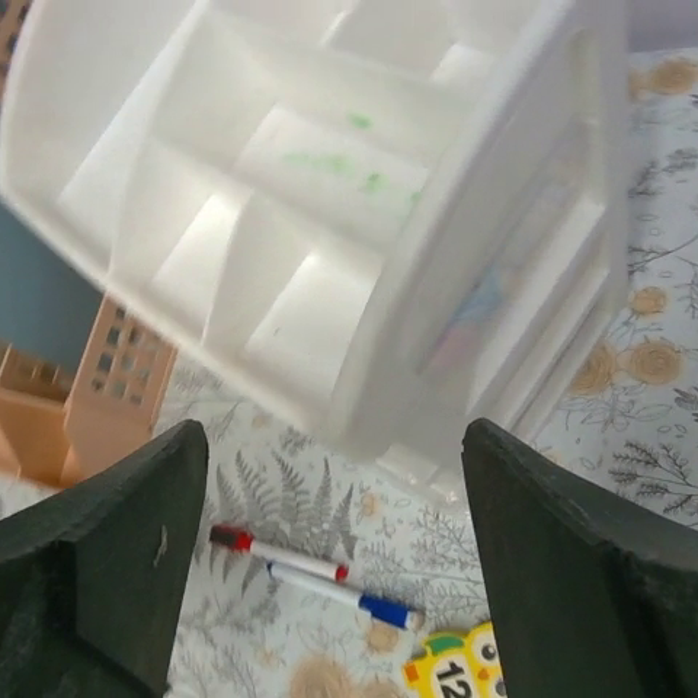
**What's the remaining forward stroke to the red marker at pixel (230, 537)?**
That'd be 103 mm.

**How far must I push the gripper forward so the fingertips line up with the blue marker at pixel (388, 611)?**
44 mm from the fingertips.

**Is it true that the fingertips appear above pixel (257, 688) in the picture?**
Yes.

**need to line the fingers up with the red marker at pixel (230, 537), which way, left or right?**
Left, that's it.

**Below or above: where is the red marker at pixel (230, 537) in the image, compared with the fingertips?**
The red marker at pixel (230, 537) appears below the fingertips in the image.

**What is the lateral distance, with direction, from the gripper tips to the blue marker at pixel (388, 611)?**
Should be 32 mm to the right.

